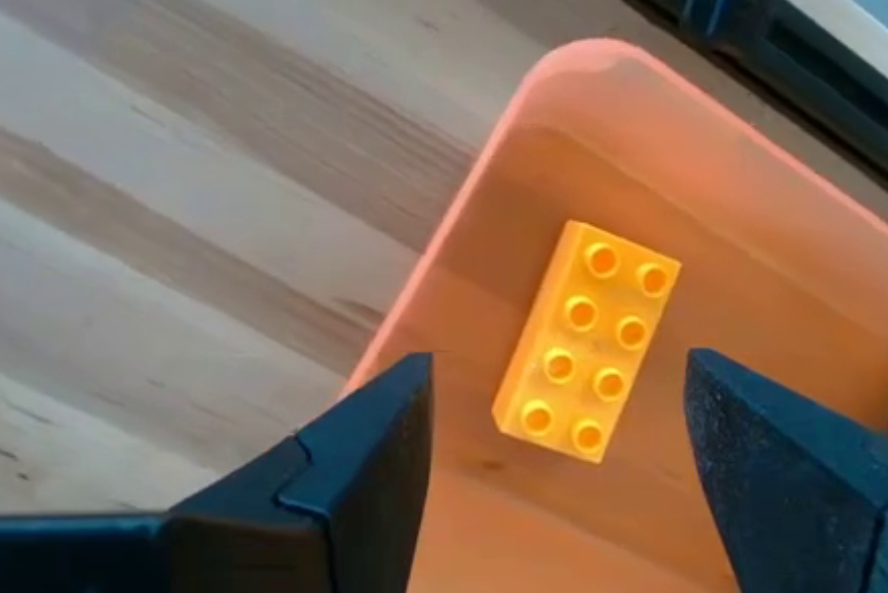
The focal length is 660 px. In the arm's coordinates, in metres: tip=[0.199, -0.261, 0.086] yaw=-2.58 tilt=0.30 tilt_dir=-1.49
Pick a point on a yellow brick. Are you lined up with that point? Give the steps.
Yellow brick: pixel (609, 280)
Where the gripper would land: (494, 295)
Gap right in the picture ≈ 0.029 m
Gap up in the picture ≈ 0.007 m
Picture right, in the arm's axes = (cos(yaw), sin(yaw)) = (cos(-2.58), sin(-2.58)) = (-0.846, -0.533)
Picture up, in the arm's axes = (-sin(yaw), cos(yaw)) = (0.533, -0.846)
Move = gap right × picture right + gap up × picture up = 0.029 × (-0.846, -0.533) + 0.007 × (0.533, -0.846) = (-0.021, -0.021) m
Target = tip + move = (0.199, -0.261) + (-0.021, -0.021) = (0.178, -0.282) m
Distance to move = √((-0.021)² + (-0.021)²) = 0.030 m
Lined up (within 0.02 m)? 0.030 ≥ 0.02, so no
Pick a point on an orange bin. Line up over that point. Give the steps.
Orange bin: pixel (565, 543)
Where the gripper would land: (494, 295)
Gap right in the picture ≈ 0.024 m
Gap up in the picture ≈ -0.085 m
Picture right, in the arm's axes = (cos(yaw), sin(yaw)) = (cos(-2.58), sin(-2.58)) = (-0.846, -0.533)
Picture up, in the arm's axes = (-sin(yaw), cos(yaw)) = (0.533, -0.846)
Move = gap right × picture right + gap up × picture up = 0.024 × (-0.846, -0.533) + (-0.085) × (0.533, -0.846) = (-0.066, 0.059) m
Target = tip + move = (0.199, -0.261) + (-0.066, 0.059) = (0.133, -0.202) m
Distance to move = √((-0.066)² + 0.059²) = 0.089 m
Already lined up (within 0.02 m)? 0.089 ≥ 0.02, so no
